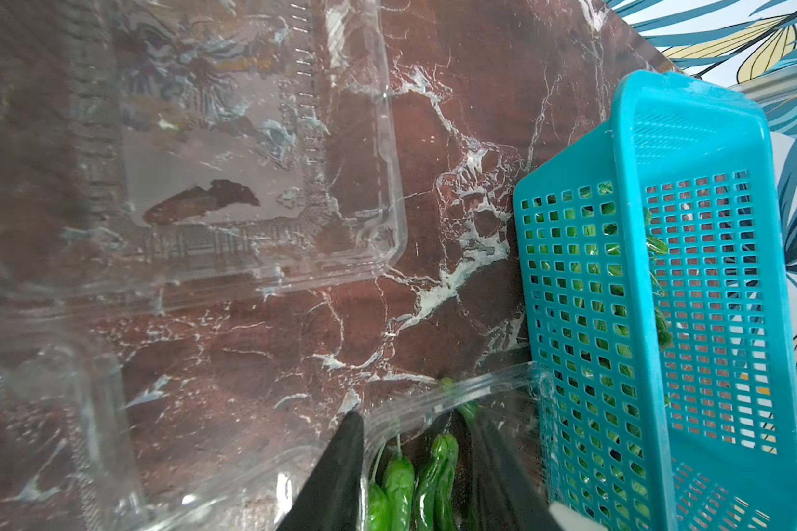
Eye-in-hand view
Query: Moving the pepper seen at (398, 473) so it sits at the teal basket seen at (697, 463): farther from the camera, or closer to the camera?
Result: farther
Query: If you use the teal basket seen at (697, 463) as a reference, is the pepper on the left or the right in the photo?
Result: left
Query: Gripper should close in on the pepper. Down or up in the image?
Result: down
